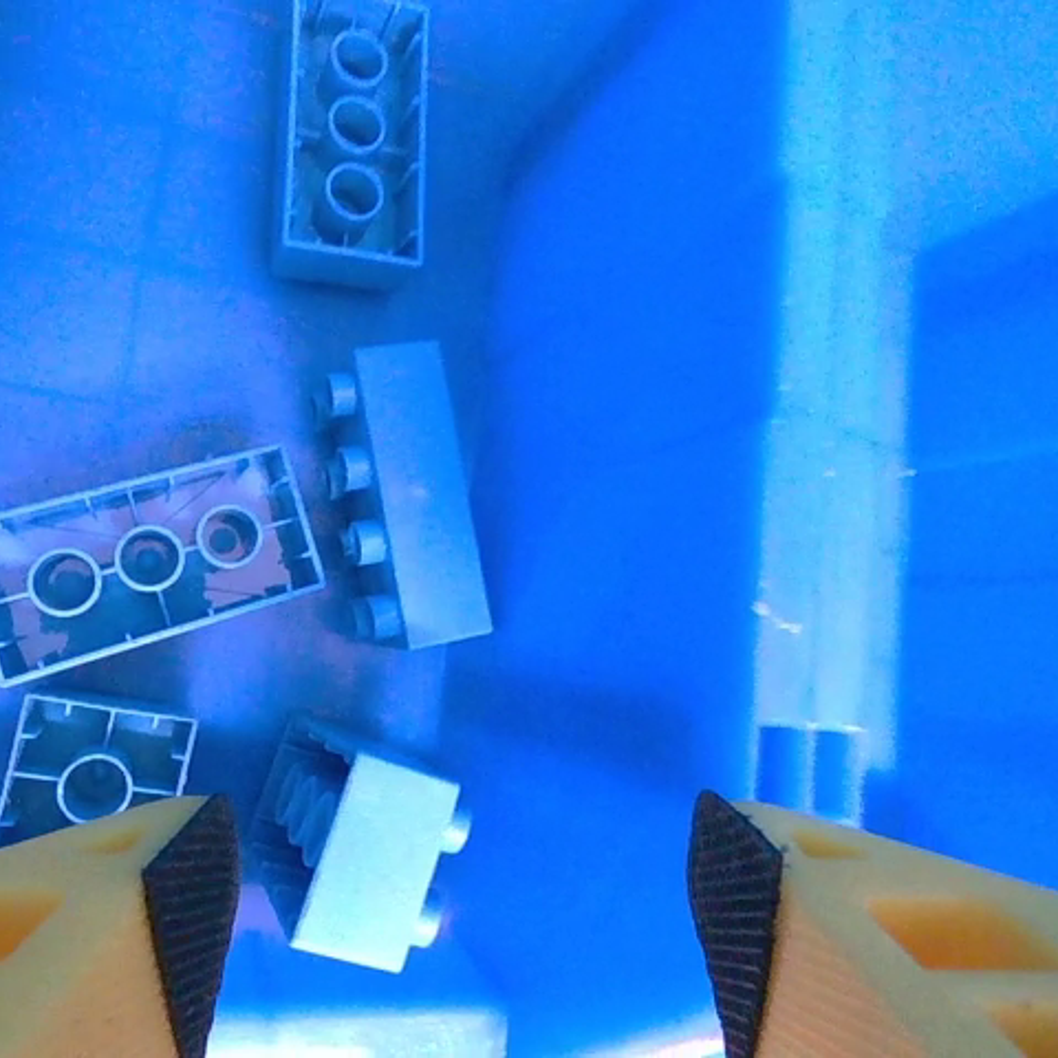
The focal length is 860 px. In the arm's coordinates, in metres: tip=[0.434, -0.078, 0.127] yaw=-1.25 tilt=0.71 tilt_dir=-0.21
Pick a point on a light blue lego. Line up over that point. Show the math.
Light blue lego: at (349, 181)
Spot straight below the gripper: (346, 775)
Gap right in the image: about 0.009 m
Gap up in the image: about 0.125 m
Image right, in the arm's axes = (cos(yaw), sin(yaw)) = (cos(-1.25), sin(-1.25)) = (0.315, -0.949)
Image up, in the arm's axes = (-sin(yaw), cos(yaw)) = (0.949, 0.315)
Move = gap right * image right + gap up * image up = 0.009 * (0.315, -0.949) + 0.125 * (0.949, 0.315) = (0.121, 0.031) m
Goal = tip + move = (0.434, -0.078) + (0.121, 0.031) = (0.555, -0.047) m
Distance to move = sqrt(0.121^2 + 0.031^2) = 0.125 m
Lined up to begin with (within 0.02 m)? 0.125 >= 0.02, so no
